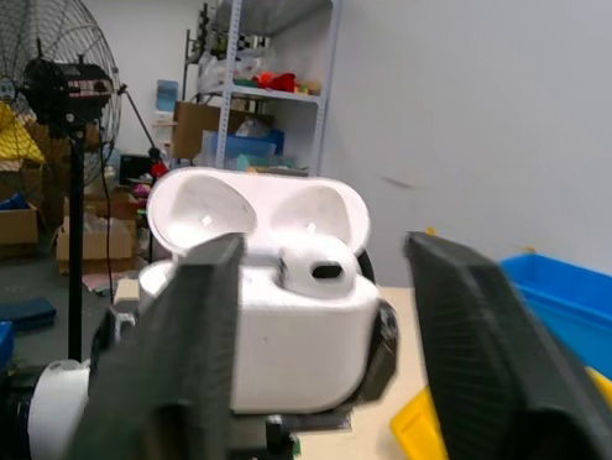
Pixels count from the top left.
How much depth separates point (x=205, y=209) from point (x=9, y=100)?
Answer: 37.1 inches
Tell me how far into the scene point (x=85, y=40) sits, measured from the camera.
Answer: 45.4 inches
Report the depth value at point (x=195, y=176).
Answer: 5.9 inches
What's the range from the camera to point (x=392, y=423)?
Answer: 15.2 inches
